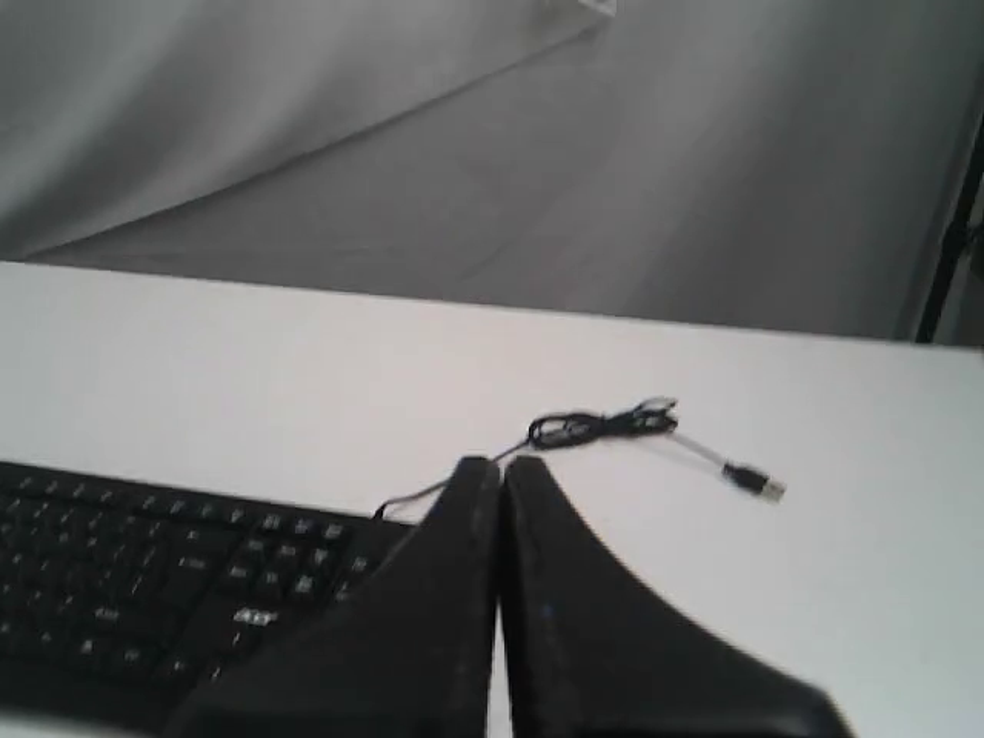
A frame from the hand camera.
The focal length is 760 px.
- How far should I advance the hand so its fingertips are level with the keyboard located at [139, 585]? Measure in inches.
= 9.6
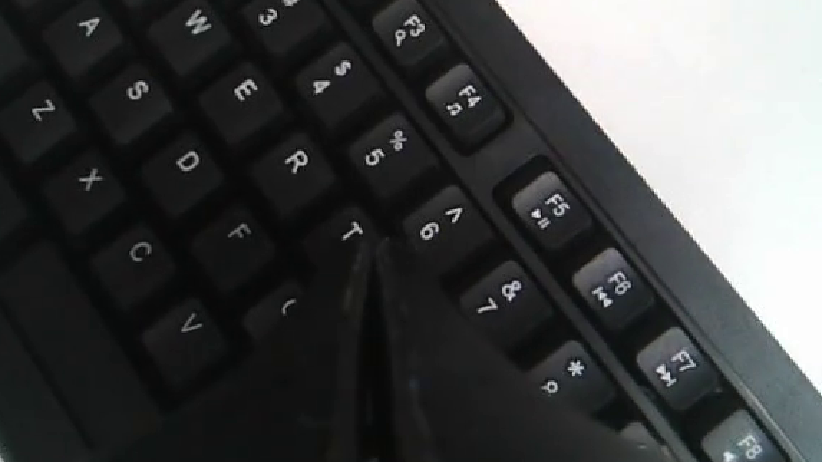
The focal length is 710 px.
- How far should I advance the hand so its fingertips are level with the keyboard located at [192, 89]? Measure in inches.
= 1.8
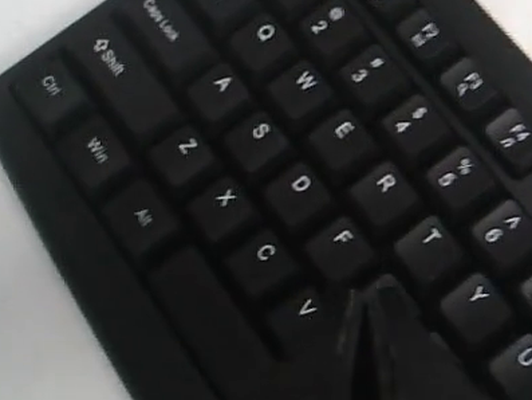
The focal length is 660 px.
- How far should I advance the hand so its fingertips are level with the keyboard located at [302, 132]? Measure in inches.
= 3.1
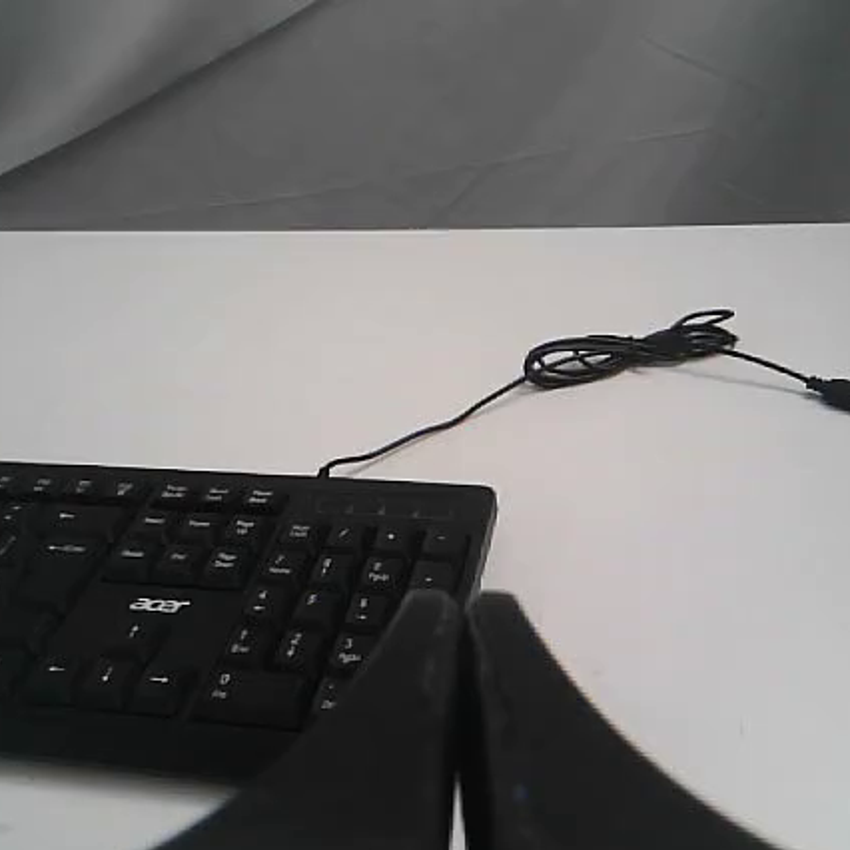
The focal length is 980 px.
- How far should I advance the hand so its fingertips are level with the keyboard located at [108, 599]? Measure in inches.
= 9.0
